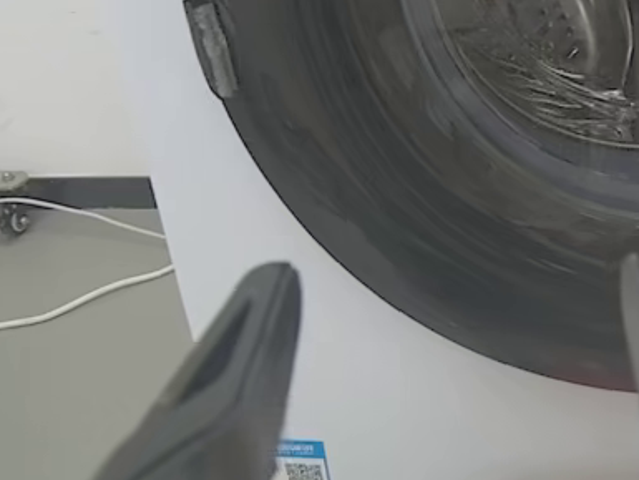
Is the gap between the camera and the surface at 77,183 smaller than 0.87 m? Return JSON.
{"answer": false}
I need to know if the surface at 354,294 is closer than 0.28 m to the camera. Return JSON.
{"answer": false}
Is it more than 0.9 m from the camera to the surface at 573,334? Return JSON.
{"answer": false}
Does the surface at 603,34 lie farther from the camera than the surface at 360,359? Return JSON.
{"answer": false}
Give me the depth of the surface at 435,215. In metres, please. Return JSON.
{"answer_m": 0.446}
